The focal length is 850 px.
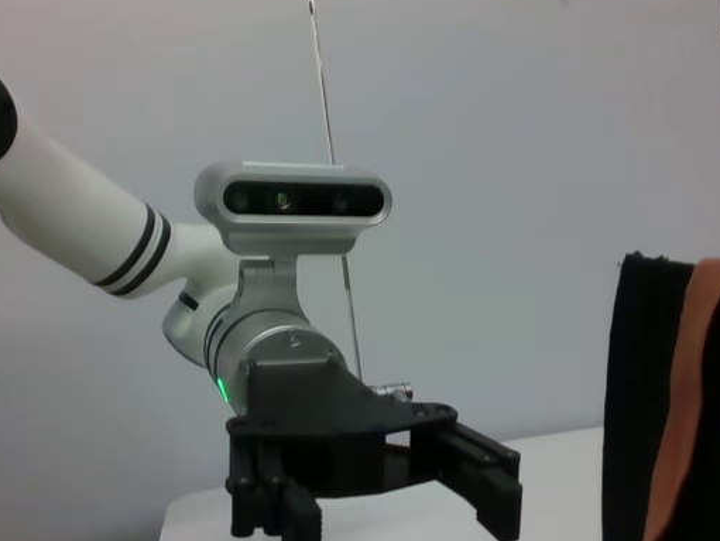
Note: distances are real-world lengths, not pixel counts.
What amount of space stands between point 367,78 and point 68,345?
0.37 m

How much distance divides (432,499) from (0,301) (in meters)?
0.42

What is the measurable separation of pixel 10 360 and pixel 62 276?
8.9cm

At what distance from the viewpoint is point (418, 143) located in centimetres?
82.8

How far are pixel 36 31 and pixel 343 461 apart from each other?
57.6 cm

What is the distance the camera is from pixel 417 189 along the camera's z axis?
0.83 meters

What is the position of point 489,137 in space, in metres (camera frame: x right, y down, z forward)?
(0.126, -0.129, 0.839)

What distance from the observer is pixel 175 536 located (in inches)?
26.10

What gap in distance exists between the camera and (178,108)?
79.3 cm

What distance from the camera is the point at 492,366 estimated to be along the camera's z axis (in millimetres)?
848

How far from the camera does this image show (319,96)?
813mm

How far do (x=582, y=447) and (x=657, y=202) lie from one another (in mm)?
265

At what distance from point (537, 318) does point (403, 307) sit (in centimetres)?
13.7

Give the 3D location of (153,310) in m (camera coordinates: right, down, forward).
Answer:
(-0.190, 0.037, 0.788)

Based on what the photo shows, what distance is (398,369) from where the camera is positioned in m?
0.83

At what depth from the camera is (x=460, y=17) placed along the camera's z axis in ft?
2.73

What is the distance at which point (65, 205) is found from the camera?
0.49 metres

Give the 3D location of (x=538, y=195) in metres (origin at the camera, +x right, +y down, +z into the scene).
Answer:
(0.177, -0.074, 0.849)
